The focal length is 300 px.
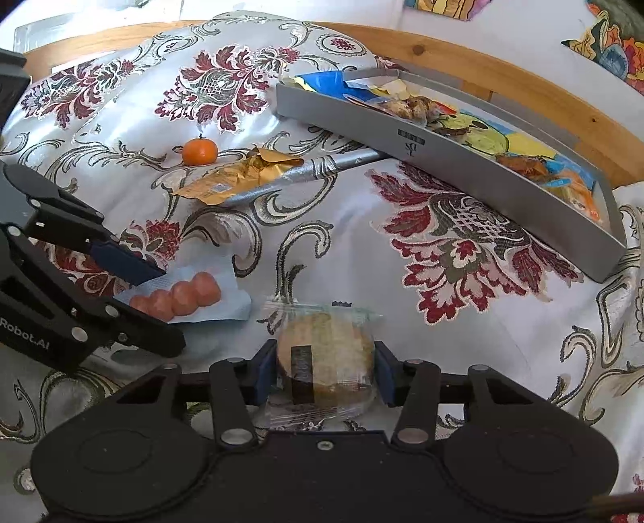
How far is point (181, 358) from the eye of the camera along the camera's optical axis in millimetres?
150

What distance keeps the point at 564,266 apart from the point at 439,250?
0.09m

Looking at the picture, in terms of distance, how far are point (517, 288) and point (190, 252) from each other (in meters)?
0.21

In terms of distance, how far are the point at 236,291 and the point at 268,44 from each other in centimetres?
37.0

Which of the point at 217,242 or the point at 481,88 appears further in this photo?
the point at 481,88

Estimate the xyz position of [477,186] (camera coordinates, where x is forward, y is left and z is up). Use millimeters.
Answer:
(190, -109, 65)

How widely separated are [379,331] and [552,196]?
143 mm

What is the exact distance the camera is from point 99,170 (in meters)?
0.23

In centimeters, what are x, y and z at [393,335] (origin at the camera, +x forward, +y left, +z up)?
(15.8, -3.7, -3.1)

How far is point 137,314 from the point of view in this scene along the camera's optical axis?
0.12m

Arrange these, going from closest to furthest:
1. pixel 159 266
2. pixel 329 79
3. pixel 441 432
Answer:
pixel 441 432, pixel 159 266, pixel 329 79

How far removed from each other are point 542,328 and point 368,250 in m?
0.12

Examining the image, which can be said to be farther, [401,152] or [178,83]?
[178,83]

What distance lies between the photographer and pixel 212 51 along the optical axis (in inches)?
12.37

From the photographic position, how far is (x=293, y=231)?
0.636 feet

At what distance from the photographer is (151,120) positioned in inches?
10.72

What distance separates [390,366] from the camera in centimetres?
10.7

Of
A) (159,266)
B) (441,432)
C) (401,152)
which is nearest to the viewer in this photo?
(441,432)

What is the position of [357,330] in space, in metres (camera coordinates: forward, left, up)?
(0.134, -0.014, -0.024)

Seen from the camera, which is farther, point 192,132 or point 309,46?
point 309,46

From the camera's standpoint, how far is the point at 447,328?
150 mm

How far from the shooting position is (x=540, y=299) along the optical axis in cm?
14.3
